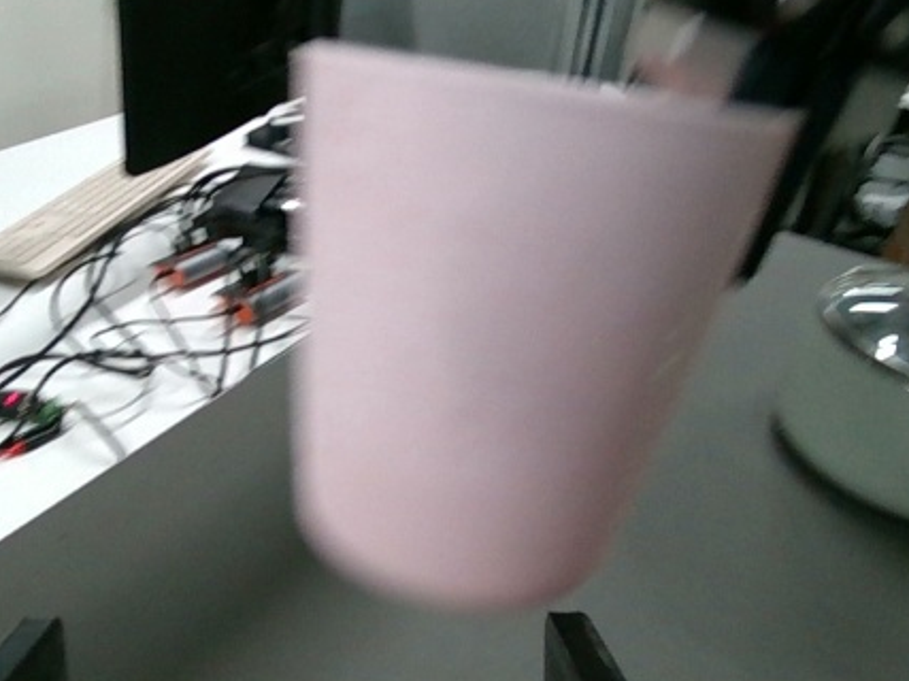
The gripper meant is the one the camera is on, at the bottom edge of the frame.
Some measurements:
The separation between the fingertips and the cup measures 3.2 inches.
